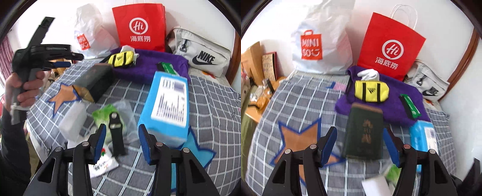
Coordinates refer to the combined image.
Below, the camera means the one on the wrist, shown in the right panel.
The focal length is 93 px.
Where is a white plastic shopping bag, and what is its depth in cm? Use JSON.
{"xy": [322, 42], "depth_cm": 20.1}
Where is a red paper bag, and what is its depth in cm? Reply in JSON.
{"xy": [390, 46], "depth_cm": 28.1}
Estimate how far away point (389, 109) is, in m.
0.31
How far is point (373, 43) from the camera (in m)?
0.28
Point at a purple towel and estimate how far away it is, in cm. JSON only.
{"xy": [399, 100], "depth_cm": 35.3}
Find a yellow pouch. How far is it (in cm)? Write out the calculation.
Pixel: (371, 92)
Endpoints: (371, 102), (372, 80)
Size in pixels = √((372 - 371)² + (102 - 80)²) = 22 px
True size ≈ 7.0 cm
Distance from the camera = focal length · true size / size in pixels = 93 · 7.0 / 22 = 29.6 cm
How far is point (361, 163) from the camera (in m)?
0.19
